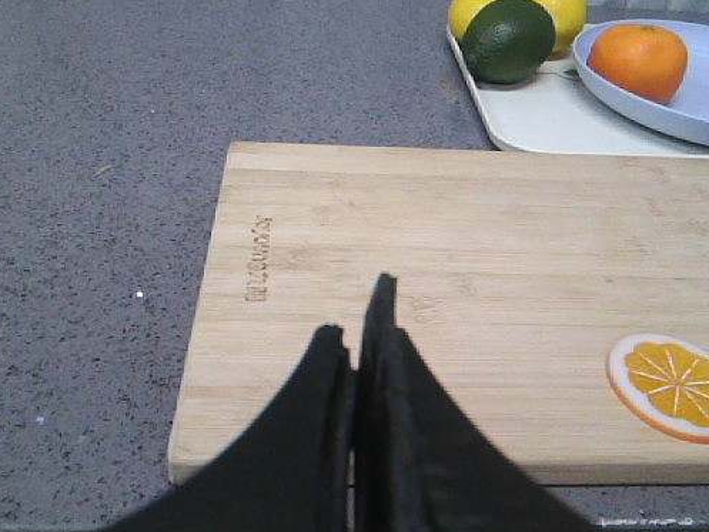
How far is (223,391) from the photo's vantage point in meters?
0.287

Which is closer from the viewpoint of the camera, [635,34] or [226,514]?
[226,514]

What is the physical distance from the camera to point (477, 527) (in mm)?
66

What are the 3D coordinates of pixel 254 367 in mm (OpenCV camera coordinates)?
(-42, 42, 298)

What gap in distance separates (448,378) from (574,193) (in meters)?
0.182

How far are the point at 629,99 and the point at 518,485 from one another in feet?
1.604

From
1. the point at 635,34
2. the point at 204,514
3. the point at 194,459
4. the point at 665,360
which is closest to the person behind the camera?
the point at 204,514

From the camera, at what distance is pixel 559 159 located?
0.458 m

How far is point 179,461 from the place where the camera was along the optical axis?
26.2cm

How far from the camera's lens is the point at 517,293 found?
1.141 feet

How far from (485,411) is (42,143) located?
1.118 feet

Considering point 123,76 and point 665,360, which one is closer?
point 665,360

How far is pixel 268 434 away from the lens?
0.084m

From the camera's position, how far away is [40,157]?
0.449 m

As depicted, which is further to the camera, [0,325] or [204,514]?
[0,325]

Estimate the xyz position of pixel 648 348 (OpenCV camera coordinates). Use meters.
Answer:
(0.133, 0.037, 0.319)

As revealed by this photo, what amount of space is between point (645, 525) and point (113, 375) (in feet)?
0.735

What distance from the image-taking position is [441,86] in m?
0.578

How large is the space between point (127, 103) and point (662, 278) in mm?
383

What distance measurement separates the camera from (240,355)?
0.303 metres

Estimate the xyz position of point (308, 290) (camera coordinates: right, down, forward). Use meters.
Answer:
(-0.022, 0.012, 0.339)

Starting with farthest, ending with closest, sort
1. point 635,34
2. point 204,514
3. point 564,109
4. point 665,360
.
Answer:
point 564,109 > point 635,34 > point 665,360 > point 204,514

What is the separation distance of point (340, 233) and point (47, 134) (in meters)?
0.231
